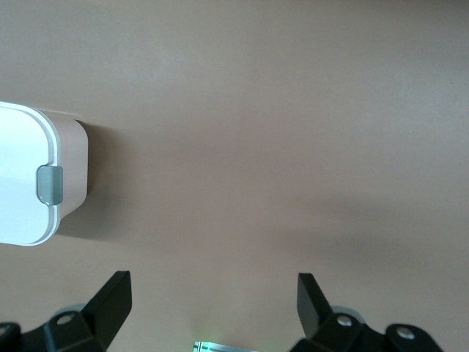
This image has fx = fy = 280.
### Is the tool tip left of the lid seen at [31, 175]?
no

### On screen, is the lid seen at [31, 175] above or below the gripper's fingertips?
above

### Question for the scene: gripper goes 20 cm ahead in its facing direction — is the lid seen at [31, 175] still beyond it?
yes

